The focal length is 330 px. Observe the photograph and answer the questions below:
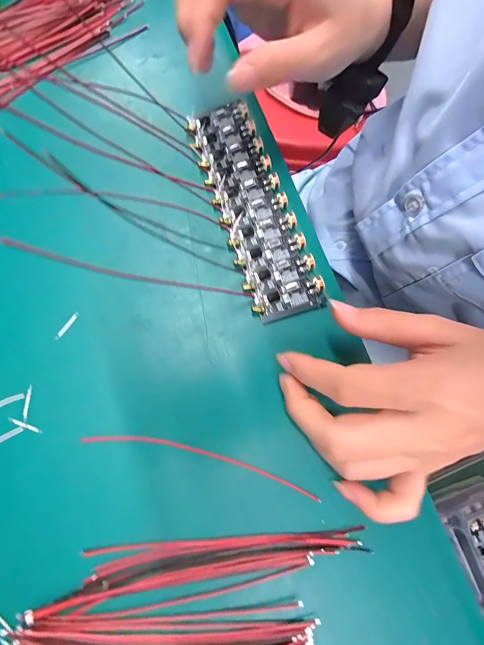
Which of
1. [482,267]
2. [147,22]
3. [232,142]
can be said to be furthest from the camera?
[147,22]

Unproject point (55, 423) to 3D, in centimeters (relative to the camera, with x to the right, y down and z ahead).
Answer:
(-10.2, 5.5, 18.2)

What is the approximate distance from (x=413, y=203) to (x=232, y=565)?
0.233m

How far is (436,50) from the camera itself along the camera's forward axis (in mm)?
190

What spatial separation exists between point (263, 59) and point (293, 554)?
25.5 cm

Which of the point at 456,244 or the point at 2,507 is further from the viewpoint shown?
the point at 456,244

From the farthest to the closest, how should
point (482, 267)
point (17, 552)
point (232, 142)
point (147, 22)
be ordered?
point (147, 22) → point (232, 142) → point (482, 267) → point (17, 552)

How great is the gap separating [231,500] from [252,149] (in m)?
0.223

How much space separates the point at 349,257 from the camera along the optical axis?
0.323 m

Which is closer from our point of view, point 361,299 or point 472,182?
point 472,182

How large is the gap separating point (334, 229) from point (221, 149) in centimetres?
15.0

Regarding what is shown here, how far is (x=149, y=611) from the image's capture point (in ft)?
0.522

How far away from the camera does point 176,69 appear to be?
0.263 meters

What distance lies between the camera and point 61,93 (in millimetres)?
251

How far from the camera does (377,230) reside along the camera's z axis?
24.4cm

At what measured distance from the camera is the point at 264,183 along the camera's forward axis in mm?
227

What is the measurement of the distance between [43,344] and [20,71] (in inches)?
8.46

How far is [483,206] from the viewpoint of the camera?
18.1 centimetres

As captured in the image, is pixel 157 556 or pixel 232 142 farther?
pixel 232 142

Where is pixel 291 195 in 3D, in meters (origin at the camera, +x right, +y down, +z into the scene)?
(0.033, -0.085, 0.223)

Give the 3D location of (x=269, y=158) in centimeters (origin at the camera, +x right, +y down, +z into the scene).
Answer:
(1.9, -11.2, 22.8)

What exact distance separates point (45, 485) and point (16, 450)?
2.5 cm

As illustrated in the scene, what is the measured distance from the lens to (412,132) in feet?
0.677
